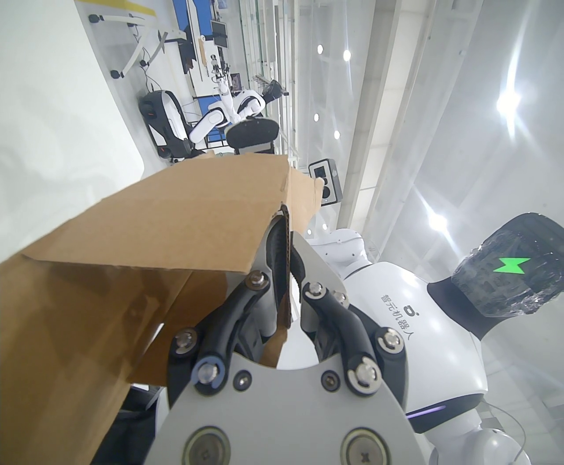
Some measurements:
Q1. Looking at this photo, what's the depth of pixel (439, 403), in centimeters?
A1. Approximately 28.7 cm.

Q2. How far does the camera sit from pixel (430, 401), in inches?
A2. The camera is 11.3 in from pixel (430, 401).

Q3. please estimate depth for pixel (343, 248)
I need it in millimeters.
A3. Somewhere near 545 mm.

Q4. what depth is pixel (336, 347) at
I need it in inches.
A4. Close to 2.7 in.

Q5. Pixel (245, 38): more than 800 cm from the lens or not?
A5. No.

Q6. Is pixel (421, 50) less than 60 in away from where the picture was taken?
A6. No.

